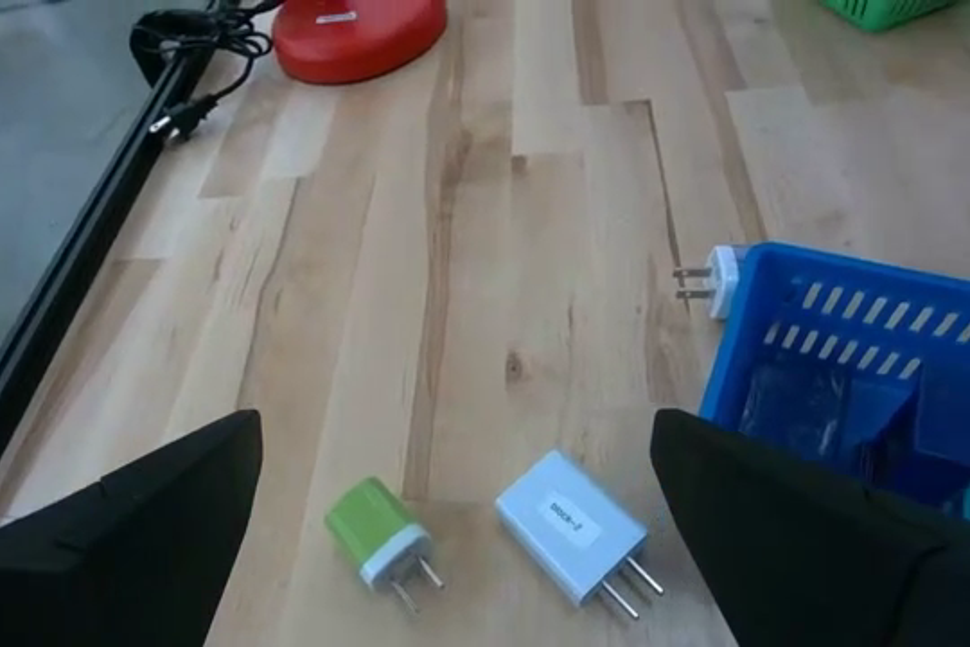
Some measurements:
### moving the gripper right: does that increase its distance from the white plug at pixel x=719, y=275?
No.

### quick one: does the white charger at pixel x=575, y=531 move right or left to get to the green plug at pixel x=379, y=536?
Left.

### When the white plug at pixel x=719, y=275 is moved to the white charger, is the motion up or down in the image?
Down.

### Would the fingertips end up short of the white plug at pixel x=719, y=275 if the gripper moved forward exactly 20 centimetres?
No.

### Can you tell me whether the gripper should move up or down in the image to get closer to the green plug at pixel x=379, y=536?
Down.

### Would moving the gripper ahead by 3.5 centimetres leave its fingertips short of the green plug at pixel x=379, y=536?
Yes.

